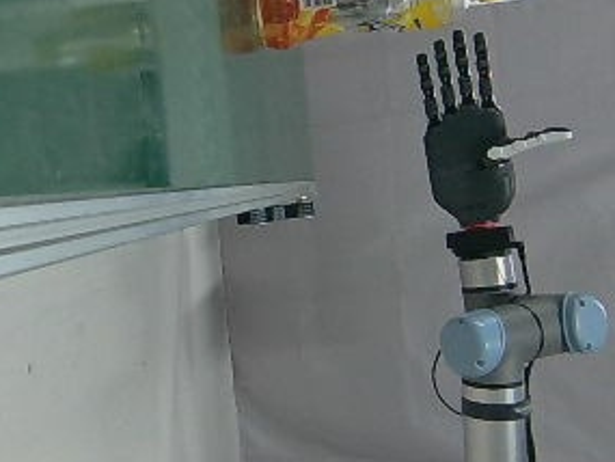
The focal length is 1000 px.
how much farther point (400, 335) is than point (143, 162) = 1.3 m
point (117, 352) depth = 1.1 m
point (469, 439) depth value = 1.3 m
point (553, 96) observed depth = 1.7 m
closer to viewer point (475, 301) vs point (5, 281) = point (5, 281)
